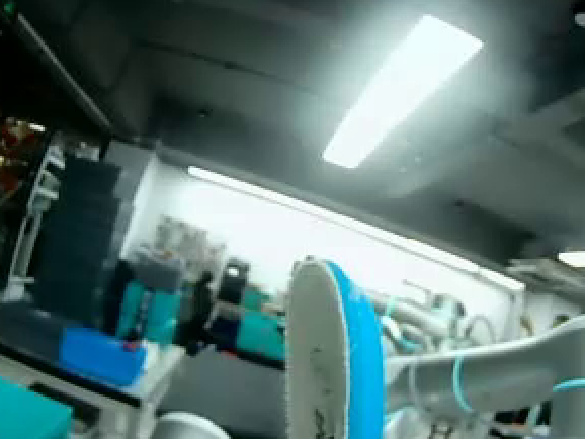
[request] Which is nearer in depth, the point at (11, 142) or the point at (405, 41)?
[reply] The point at (405, 41)
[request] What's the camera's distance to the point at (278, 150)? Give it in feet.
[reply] Roughly 15.6 ft
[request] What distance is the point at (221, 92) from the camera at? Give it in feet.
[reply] Roughly 13.1 ft
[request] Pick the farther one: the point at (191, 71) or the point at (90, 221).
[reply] The point at (191, 71)
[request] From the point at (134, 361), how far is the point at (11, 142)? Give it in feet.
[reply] Roughly 12.0 ft
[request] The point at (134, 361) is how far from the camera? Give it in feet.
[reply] Roughly 4.8 ft
